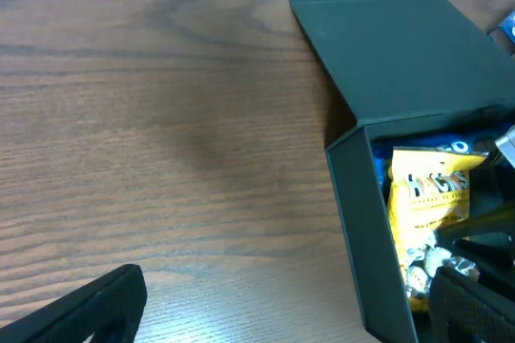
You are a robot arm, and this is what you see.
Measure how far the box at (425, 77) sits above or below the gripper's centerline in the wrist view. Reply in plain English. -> That's 1.0 inches up, gripper frame.
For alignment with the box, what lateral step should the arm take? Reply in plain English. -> For the box: 5.2 inches to the right.
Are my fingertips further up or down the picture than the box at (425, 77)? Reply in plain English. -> The fingertips are further down in the picture.
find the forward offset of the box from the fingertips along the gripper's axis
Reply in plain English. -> 8.9 inches more.
